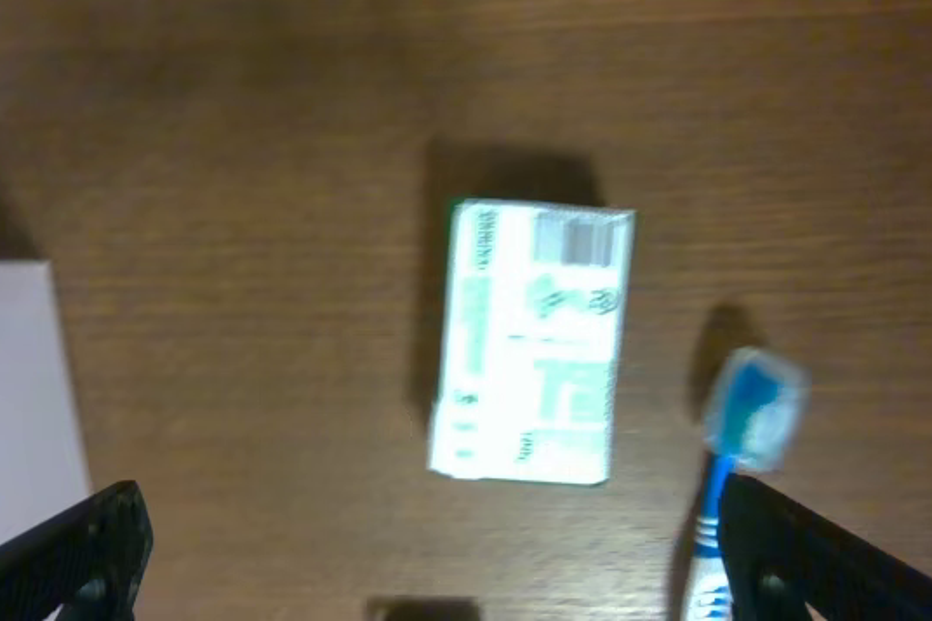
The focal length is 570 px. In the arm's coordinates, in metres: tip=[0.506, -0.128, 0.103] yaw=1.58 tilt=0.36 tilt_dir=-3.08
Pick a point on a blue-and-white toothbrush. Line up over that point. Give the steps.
Blue-and-white toothbrush: at (760, 387)
Where the gripper would land: (424, 380)
Error right in the image ≈ 0.108 m
Error up in the image ≈ 0.004 m
Image right, in the arm's axes = (cos(yaw), sin(yaw)) = (cos(1.58), sin(1.58)) = (-0.009, 1.000)
Image up, in the arm's axes = (-sin(yaw), cos(yaw)) = (-1.000, -0.009)
Move = error right × image right + error up × image up = 0.108 × (-0.009, 1.000) + 0.004 × (-1.000, -0.009) = (-0.005, 0.108) m
New position = tip + move = (0.506, -0.128) + (-0.005, 0.108) = (0.501, -0.020) m
Length of the move = √((-0.005)² + 0.108²) = 0.108 m
Lined up before the move (within 0.02 m)? 0.108 ≥ 0.02, so no
